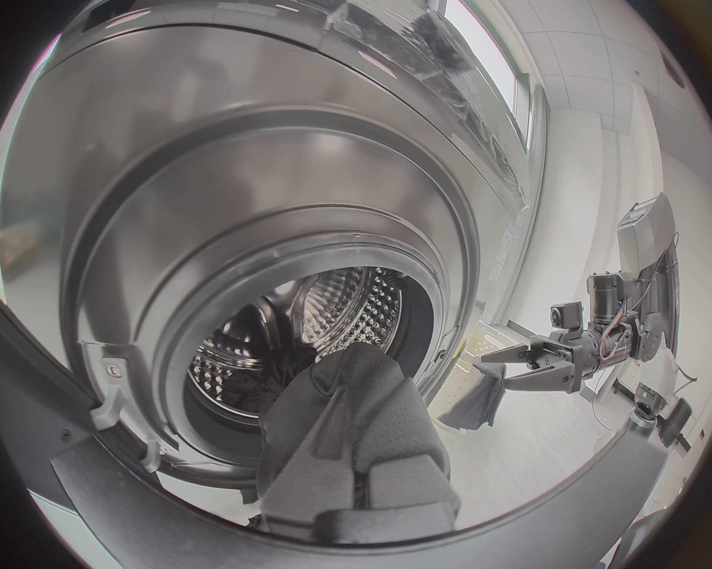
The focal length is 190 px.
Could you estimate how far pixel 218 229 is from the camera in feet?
0.26

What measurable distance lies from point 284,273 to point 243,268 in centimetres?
2.2

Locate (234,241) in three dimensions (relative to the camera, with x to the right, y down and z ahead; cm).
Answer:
(-6.1, -2.1, 8.7)

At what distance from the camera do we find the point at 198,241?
7.7cm

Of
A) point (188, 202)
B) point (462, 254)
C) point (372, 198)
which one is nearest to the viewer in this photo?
point (188, 202)

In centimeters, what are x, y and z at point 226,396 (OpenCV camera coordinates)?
(-23.7, 20.8, 28.1)

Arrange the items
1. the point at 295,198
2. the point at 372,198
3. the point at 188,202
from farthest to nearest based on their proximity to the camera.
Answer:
the point at 372,198, the point at 295,198, the point at 188,202

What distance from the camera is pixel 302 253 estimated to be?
0.10 metres

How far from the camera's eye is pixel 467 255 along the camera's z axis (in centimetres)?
20.5

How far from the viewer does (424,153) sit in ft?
0.37

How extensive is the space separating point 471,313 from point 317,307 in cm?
35.2

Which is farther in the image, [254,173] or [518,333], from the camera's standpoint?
[518,333]

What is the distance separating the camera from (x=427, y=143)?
0.11 metres

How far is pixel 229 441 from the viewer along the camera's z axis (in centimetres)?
15.9

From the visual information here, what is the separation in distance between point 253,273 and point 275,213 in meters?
0.03

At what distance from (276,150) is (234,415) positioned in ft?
1.00

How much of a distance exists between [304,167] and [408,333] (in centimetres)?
25.8

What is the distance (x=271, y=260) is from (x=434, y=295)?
16.2 centimetres

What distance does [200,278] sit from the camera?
0.08 metres

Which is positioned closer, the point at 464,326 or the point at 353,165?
the point at 353,165

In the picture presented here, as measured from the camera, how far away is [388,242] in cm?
13.7

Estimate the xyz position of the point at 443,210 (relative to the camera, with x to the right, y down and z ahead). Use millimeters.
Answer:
(78, -64, 154)

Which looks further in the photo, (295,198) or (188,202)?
(295,198)
